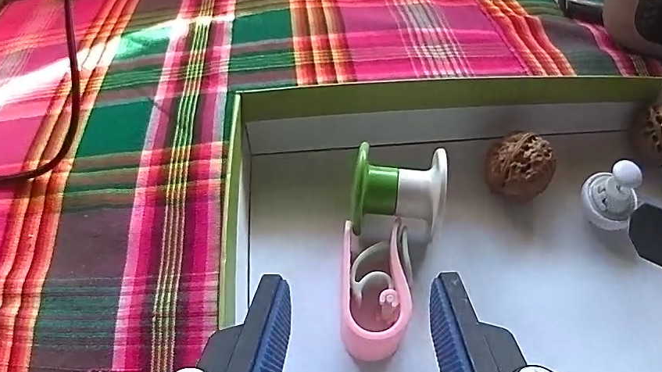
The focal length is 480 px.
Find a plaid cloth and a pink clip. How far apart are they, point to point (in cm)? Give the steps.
Plaid cloth: at (73, 287), depth: about 16.1 cm
Pink clip: at (377, 273), depth: about 15.0 cm
Gap across the image: about 11.8 cm
Depth gap = 16.1 - 15.0 = 1.1 cm
Distance = sqrt(gap across the image^2 + depth gap^2) = sqrt(11.8^2 + 1.1^2) = 11.9 cm
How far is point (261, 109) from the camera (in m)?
0.19
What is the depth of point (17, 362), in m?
0.14
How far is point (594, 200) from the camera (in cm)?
17.8
